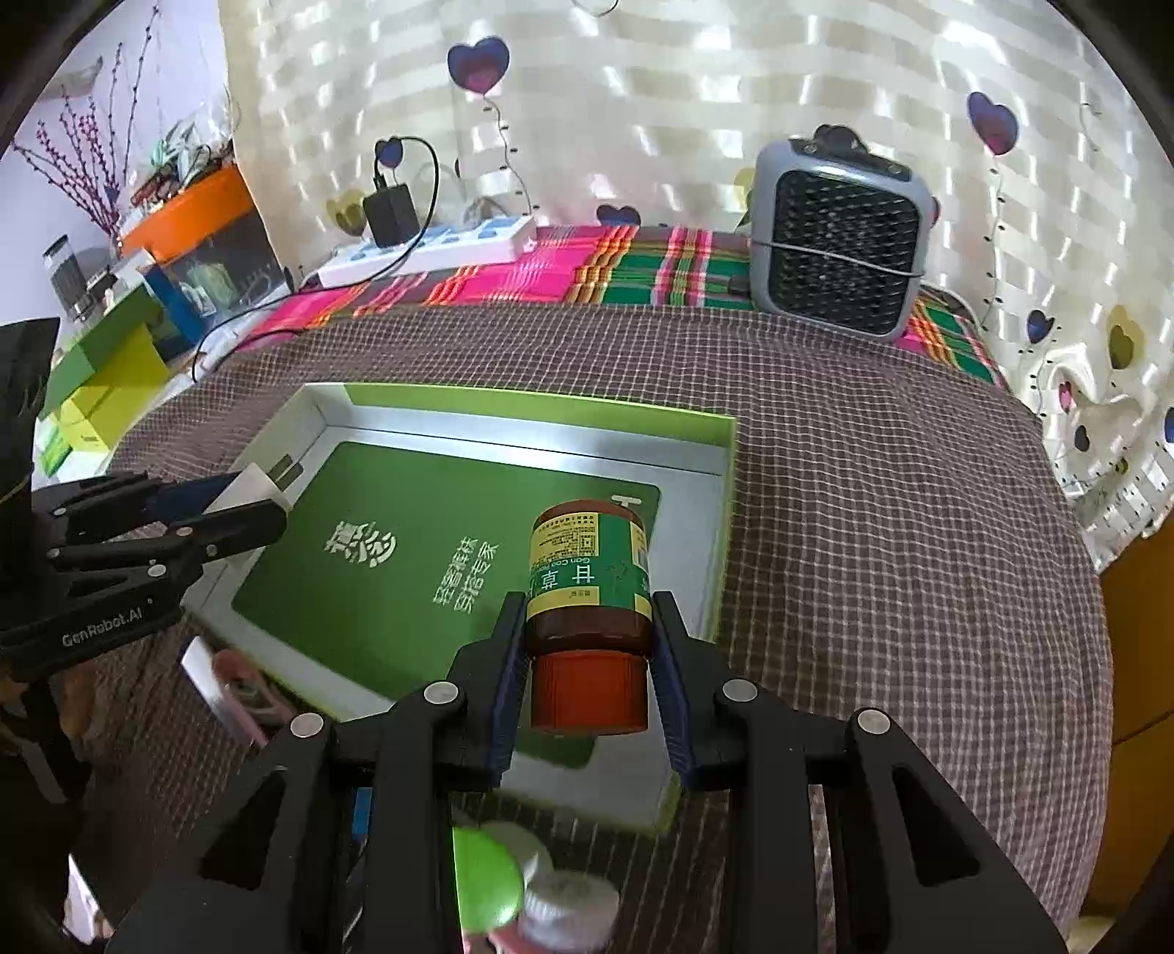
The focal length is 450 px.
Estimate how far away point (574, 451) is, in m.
0.20
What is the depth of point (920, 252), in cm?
18.6
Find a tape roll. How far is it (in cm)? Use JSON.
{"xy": [523, 846], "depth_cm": 10.9}
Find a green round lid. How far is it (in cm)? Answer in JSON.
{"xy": [478, 866], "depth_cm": 8.7}
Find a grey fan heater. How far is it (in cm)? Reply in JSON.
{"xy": [841, 220], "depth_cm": 19.6}
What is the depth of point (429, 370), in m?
0.27
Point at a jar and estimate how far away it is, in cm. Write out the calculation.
Position in the image: (588, 610)
Opposite edges: (527, 617), (651, 617)
Size in pixels = 651 - 527 = 124 px
True size: about 3.0 cm
Distance = focal length * true size / size in pixels = 450 * 3.0 / 124 = 10.9 cm
